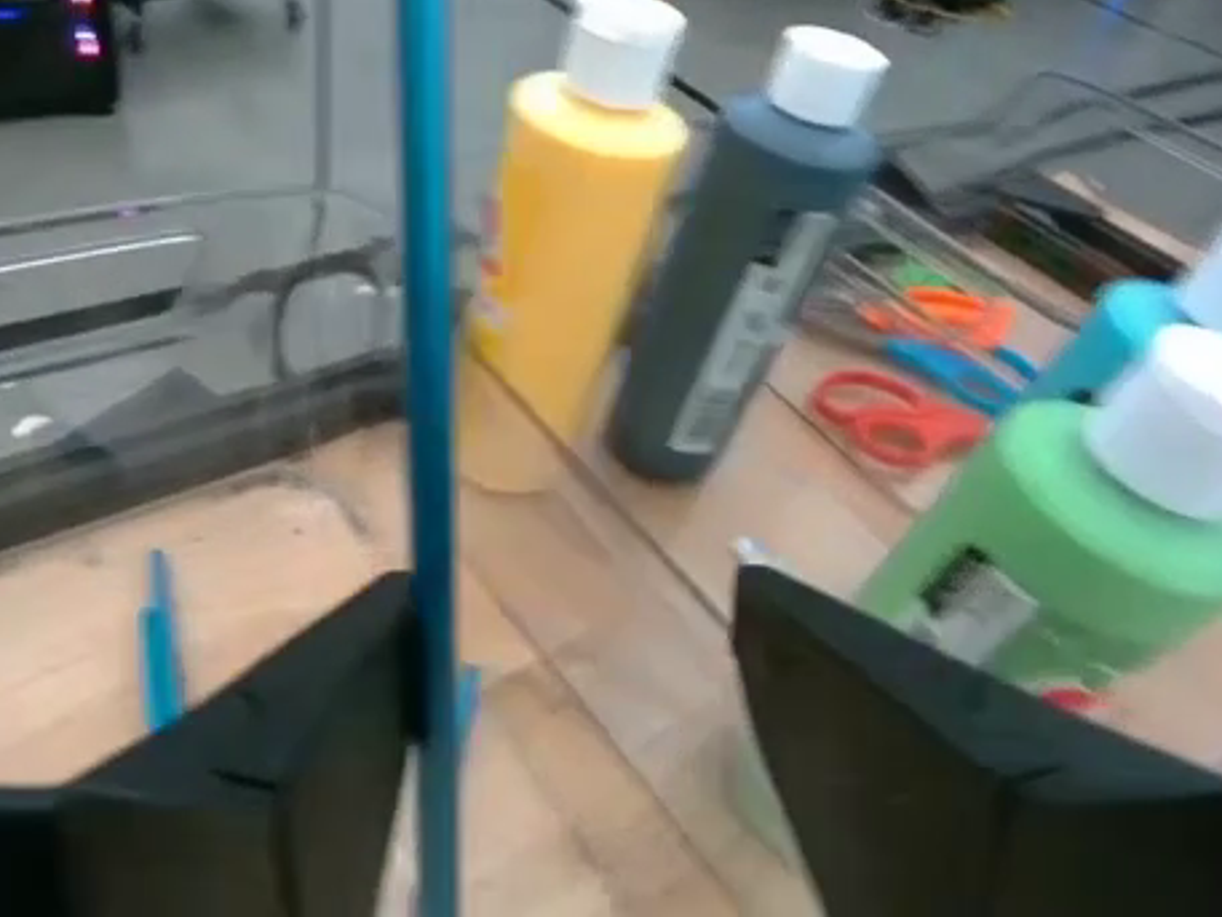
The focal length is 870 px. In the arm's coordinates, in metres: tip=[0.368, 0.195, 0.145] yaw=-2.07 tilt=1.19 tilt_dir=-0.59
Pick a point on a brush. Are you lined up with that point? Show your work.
Brush: at (423, 356)
Going straight down, the gripper lands: below the image
Gap right in the image ~ -0.024 m
Gap up in the image ~ 0.006 m
Image right, in the arm's axes = (cos(yaw), sin(yaw)) = (cos(-2.07), sin(-2.07)) = (-0.479, -0.878)
Image up, in the arm's axes = (-sin(yaw), cos(yaw)) = (0.878, -0.479)
Move = gap right * image right + gap up * image up = -0.024 * (-0.479, -0.878) + 0.006 * (0.878, -0.479) = (0.017, 0.018) m
New position = tip + move = (0.368, 0.195) + (0.017, 0.018) = (0.385, 0.213) m
Length of the move = sqrt(0.017**2 + 0.018**2) = 0.025 m
Lined up (within 0.02 m)? 0.025 >= 0.02, so no
